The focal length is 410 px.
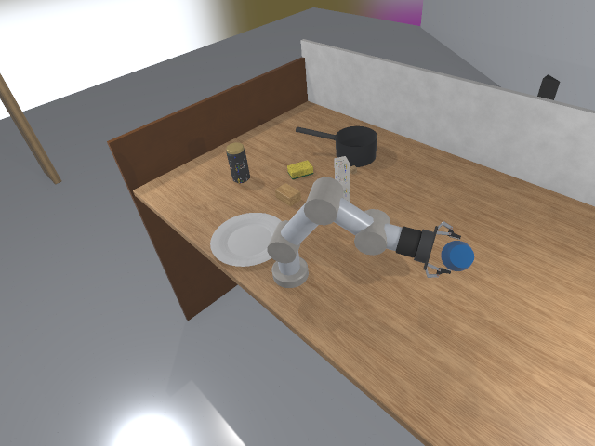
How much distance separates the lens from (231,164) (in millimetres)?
1589

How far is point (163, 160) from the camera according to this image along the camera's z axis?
5.624ft

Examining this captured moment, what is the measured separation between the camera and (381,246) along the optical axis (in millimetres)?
1044

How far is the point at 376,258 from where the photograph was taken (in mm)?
1277

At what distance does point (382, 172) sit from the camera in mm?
1620

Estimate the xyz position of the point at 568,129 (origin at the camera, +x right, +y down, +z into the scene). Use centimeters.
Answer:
(86.5, -29.8, 130.6)

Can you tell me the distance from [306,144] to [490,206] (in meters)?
0.809

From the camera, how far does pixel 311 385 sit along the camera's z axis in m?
1.924

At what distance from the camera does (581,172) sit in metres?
1.343

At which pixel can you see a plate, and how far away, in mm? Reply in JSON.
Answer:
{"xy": [244, 239], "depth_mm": 1391}

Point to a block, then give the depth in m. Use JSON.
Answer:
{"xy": [288, 194], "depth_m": 1.496}

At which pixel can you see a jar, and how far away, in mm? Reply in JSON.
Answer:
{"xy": [238, 163], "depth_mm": 1579}

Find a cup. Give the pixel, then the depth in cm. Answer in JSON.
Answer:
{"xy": [457, 255], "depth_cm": 99.2}

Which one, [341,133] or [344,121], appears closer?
[341,133]

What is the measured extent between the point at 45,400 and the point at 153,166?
4.241ft

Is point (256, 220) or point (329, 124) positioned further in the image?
point (329, 124)

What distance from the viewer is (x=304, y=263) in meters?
1.241

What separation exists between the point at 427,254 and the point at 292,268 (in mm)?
385

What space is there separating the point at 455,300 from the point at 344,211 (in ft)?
1.381

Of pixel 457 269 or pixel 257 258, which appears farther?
pixel 257 258

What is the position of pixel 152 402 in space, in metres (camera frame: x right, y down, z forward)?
(-0.681, 0.847, 1.927)
